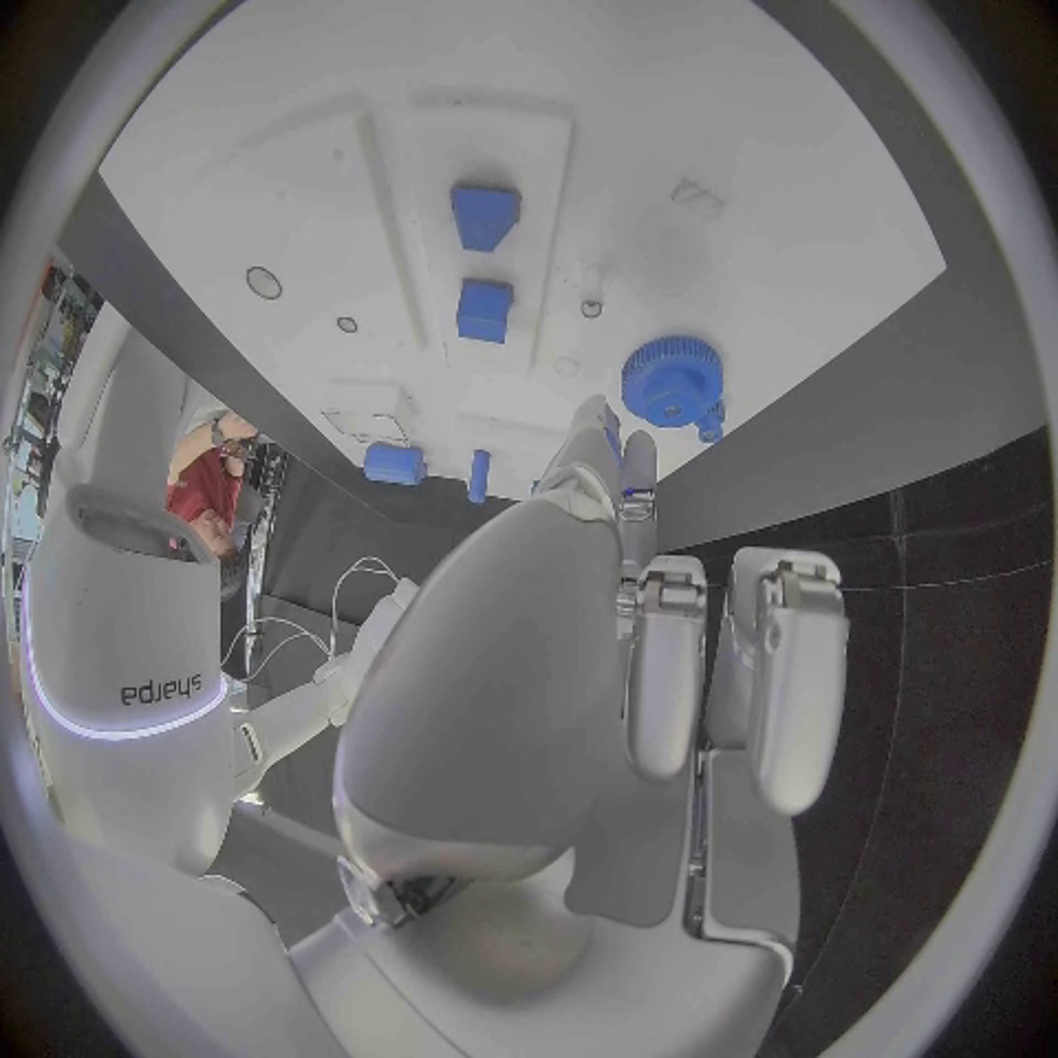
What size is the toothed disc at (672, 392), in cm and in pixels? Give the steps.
Real span ≈ 4.5 cm
Endpoints: (672, 338), (672, 426)
Apparent span = 426 - 338 = 88 px
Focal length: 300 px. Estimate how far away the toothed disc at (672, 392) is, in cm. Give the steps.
Depth = focal length * real span / apparent span = 300 * 4.5 / 88 = 15.3 cm
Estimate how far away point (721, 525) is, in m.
0.420
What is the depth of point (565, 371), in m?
0.179
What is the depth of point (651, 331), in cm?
13.8
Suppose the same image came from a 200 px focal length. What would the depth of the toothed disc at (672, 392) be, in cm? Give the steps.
Depth = focal length * real span / apparent span = 200 * 4.5 / 88 = 10.2 cm
